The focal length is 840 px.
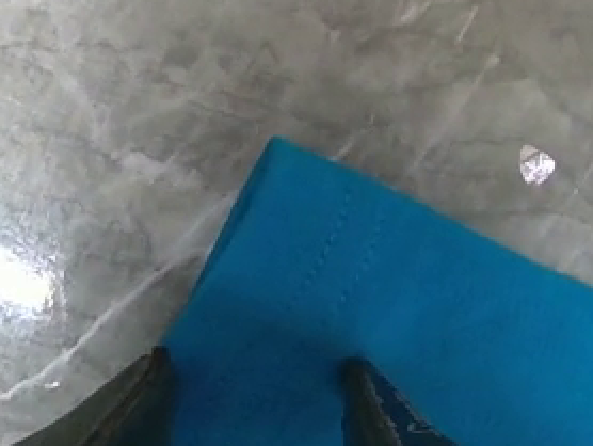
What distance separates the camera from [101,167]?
0.468 feet

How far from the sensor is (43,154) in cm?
14.1

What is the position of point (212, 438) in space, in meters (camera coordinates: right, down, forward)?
(-0.016, 0.040, 0.154)

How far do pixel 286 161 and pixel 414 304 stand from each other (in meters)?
0.035

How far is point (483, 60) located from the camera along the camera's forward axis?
146 millimetres

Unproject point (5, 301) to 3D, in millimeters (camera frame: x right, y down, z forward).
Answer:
(-51, 14, 146)

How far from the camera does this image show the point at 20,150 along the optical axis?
140 mm

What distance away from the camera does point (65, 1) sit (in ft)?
0.446

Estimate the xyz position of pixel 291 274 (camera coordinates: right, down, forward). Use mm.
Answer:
(-1, 9, 148)

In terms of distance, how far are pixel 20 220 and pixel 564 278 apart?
0.099 m

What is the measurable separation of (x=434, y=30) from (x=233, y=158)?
0.132ft

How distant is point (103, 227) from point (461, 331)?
0.221 feet

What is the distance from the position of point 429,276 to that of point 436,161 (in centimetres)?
2.1

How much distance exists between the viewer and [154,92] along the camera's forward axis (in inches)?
5.54

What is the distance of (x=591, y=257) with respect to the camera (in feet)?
0.515

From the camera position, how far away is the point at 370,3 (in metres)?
0.142

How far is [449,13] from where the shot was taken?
144 mm

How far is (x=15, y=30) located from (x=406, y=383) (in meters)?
0.092
